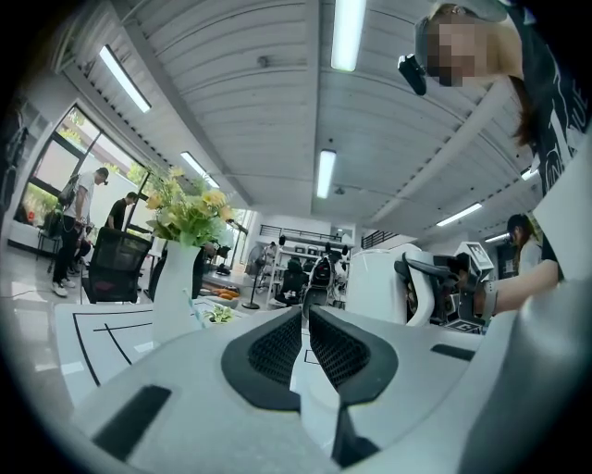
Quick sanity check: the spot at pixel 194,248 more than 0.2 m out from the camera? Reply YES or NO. YES.
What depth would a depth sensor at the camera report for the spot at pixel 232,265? 5.87 m.
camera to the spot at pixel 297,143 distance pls 1.97 m.
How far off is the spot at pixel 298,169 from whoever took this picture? 2.59 m.
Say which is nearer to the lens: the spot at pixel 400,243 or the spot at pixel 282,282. The spot at pixel 282,282.
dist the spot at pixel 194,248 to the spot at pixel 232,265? 6.38 m.
